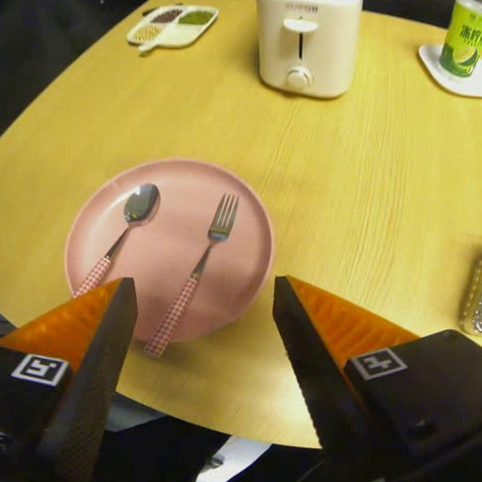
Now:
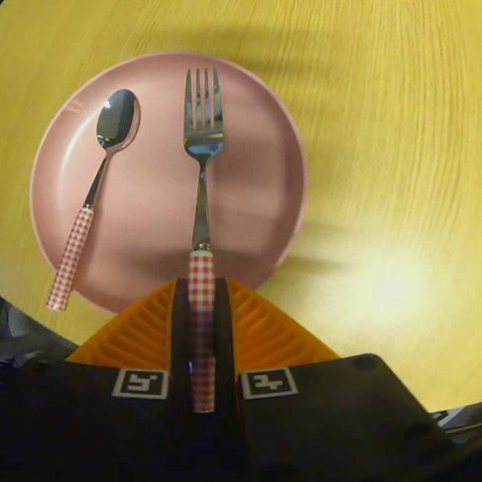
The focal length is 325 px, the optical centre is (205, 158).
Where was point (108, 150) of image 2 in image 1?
[131, 223]
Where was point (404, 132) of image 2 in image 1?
[351, 230]
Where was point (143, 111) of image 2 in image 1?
[162, 200]
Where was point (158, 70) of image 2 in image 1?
[177, 172]
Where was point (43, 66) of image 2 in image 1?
[84, 151]
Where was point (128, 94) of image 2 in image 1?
[153, 187]
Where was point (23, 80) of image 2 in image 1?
[65, 159]
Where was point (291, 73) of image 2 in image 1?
[273, 188]
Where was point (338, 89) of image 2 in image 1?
[306, 199]
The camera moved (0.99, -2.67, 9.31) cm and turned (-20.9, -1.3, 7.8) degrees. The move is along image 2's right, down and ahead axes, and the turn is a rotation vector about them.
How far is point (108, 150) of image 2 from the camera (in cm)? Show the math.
Same point in image 1: (131, 223)
Lens distortion: too large to triangulate
Estimated depth ≈ 24.9 cm
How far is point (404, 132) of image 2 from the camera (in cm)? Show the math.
Same point in image 1: (351, 230)
Lens distortion: too large to triangulate
Estimated depth ≈ 20.8 cm
